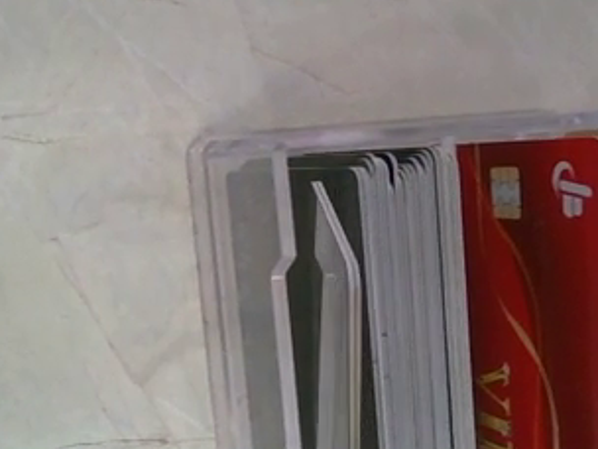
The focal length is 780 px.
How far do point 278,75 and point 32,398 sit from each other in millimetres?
101

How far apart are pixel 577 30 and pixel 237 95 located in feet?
0.30

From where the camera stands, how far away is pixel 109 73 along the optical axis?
0.19 m

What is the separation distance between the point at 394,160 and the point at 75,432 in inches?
4.41

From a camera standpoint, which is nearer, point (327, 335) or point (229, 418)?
point (327, 335)

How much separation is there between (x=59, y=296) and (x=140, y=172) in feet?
0.12

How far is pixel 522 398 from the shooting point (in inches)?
6.31

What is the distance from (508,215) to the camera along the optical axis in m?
0.16

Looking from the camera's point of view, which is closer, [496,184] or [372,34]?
[496,184]

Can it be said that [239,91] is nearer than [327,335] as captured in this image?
No

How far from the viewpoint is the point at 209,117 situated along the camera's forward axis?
0.19 m

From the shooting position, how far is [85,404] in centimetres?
19.7

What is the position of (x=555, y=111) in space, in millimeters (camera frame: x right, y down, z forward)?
(69, -30, 205)

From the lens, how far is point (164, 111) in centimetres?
19.3

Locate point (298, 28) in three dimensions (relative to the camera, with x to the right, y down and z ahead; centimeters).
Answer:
(0.0, -4.9, 19.5)

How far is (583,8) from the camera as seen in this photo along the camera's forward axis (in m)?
0.20

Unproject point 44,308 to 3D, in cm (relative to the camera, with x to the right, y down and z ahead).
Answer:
(-6.3, 2.1, 19.4)

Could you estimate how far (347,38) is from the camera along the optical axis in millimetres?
196

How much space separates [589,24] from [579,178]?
82 mm

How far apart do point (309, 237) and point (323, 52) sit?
6.5 cm

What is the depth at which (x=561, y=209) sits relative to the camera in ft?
0.47
